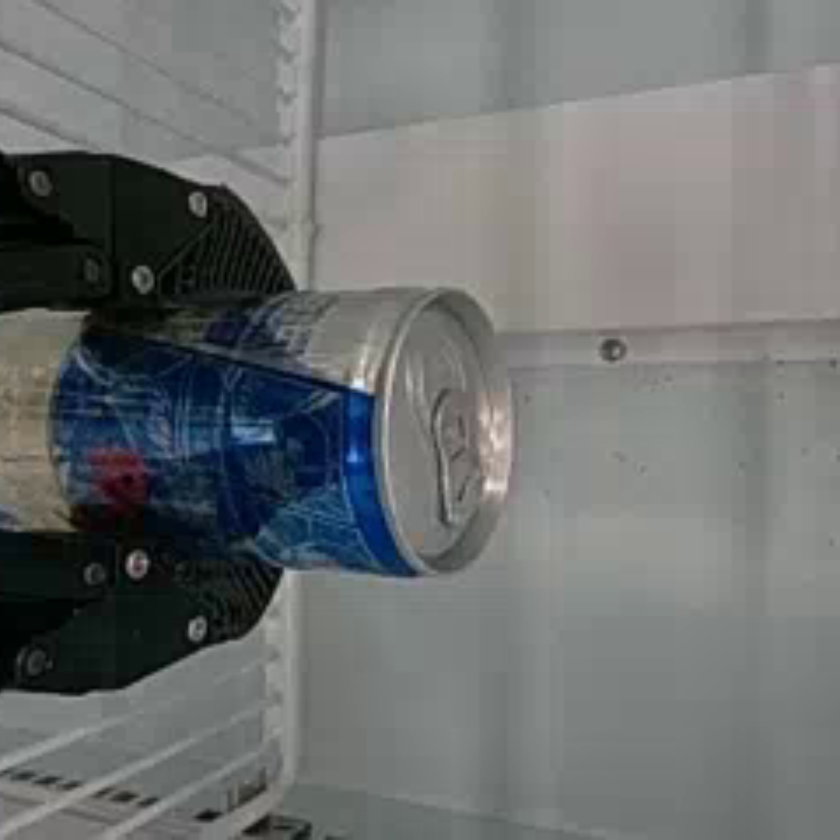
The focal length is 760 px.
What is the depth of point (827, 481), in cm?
25.9
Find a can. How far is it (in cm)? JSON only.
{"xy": [278, 428], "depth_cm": 12.5}
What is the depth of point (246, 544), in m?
0.13
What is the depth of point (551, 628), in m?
0.29
